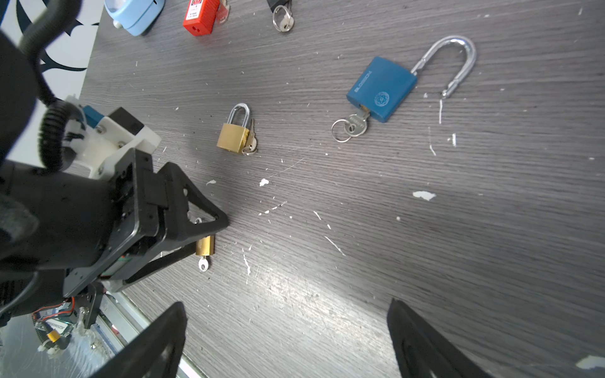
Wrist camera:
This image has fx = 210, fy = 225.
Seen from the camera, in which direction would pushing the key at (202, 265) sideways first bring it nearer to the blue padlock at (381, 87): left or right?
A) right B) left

A

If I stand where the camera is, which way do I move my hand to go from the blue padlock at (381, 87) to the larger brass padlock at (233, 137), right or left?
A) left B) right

A

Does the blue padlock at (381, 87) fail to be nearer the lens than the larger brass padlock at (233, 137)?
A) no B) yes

A

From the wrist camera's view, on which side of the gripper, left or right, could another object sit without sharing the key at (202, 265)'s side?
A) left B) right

B

